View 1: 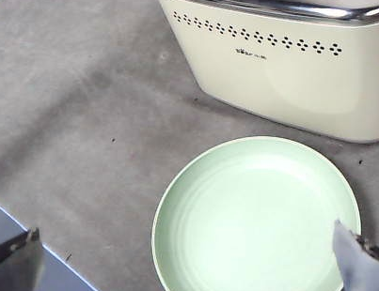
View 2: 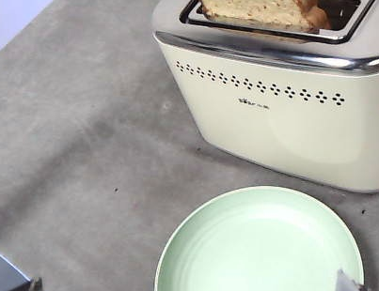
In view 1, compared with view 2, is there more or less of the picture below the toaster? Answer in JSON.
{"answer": "more"}

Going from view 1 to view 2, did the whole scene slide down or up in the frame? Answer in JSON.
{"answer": "down"}

